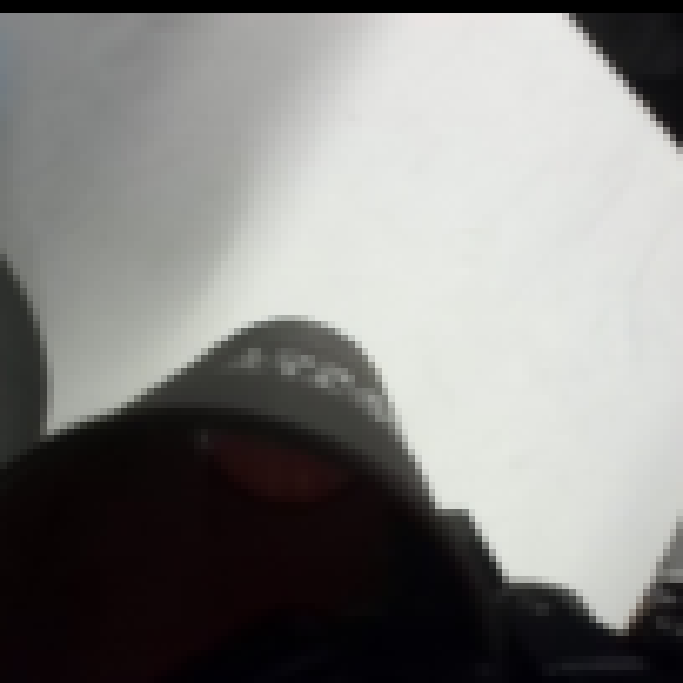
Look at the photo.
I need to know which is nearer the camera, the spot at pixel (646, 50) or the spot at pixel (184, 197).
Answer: The spot at pixel (184, 197).
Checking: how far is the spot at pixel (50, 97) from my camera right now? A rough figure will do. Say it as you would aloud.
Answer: Thirty-six centimetres.
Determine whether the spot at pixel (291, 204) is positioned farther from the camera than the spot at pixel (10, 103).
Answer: Yes.
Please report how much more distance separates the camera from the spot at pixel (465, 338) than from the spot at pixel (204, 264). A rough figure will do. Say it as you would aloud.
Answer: Eleven centimetres.
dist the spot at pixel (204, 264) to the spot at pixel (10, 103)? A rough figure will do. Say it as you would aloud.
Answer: Eleven centimetres.
